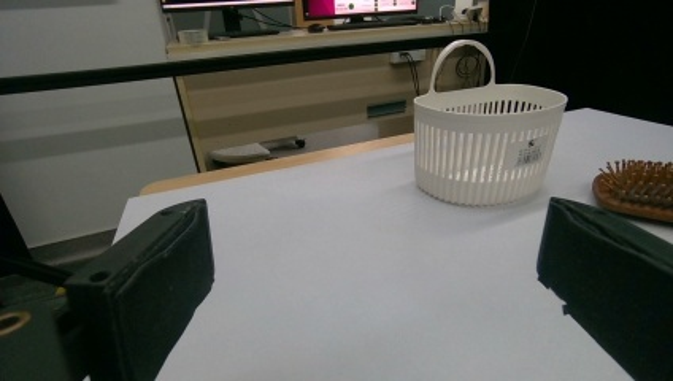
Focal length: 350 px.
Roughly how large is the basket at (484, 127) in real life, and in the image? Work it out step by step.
Physical span ≈ 15.4 cm
Edges: (415, 98), (547, 164)
Span in pixels = √((547 − 415)² + (164 − 98)²) = 148 px
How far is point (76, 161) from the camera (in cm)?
127.5
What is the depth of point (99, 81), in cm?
96.9
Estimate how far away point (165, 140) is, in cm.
135.6
